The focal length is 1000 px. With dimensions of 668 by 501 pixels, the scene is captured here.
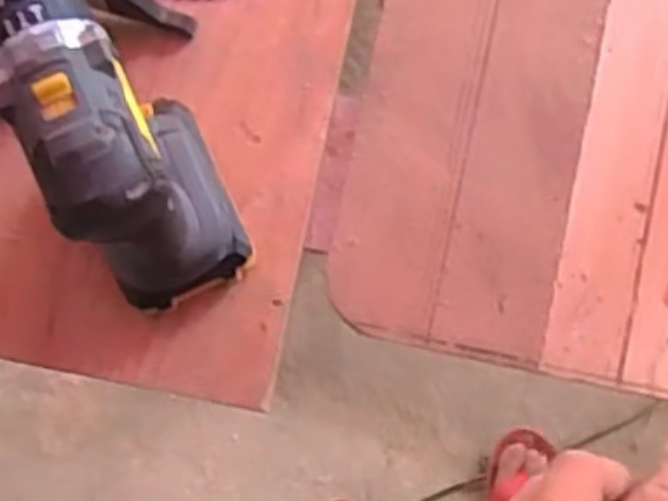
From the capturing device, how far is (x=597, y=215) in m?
0.602

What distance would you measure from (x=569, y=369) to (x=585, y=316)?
33 millimetres

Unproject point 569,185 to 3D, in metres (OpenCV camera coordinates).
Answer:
(0.141, -0.038, 0.604)

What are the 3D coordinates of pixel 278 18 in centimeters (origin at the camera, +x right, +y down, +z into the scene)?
(-3.5, -14.3, 62.8)

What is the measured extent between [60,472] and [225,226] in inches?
36.56

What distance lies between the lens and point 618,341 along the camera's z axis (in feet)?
1.930

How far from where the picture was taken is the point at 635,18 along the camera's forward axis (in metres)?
0.621

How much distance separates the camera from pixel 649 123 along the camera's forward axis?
1.998 feet

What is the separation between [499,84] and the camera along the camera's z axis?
61.8 centimetres

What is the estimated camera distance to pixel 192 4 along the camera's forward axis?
63.2 cm

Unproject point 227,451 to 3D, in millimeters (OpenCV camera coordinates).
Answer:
(-150, 284, 1391)

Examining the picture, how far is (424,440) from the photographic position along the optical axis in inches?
55.06

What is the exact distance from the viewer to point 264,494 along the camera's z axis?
53.99 inches

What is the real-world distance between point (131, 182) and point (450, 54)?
0.285 metres

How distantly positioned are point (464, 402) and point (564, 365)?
2.780 ft

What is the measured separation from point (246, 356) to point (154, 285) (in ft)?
0.254

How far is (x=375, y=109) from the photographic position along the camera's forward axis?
2.033ft

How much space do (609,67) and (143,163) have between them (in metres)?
0.333
